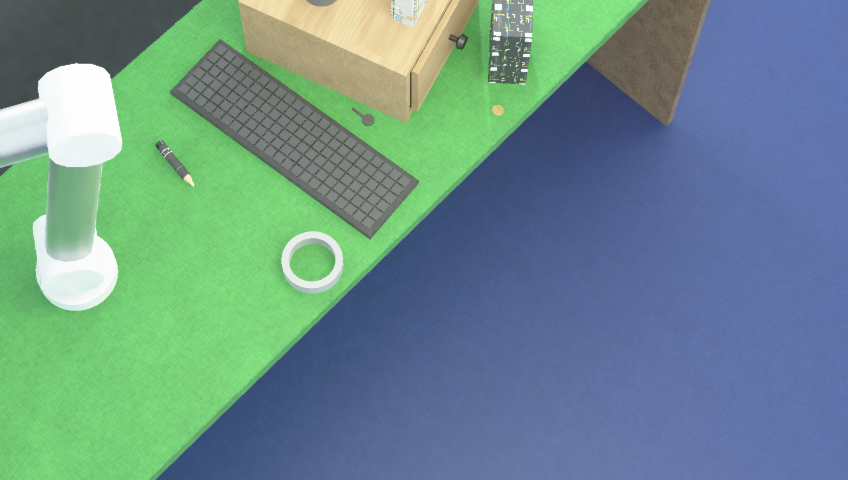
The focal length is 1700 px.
Operator: What's the camera's distance to the box seen at [510, 41]? [m] Number only.
Robot: 2.77
Operator: For the spot at pixel [601, 162] and the keyboard seen at [295, 138], which is farther from the camera?
Robot: spot at pixel [601, 162]
Operator: Depth to the marker seen at [174, 162], please. [m] Number only.
Robot: 2.82
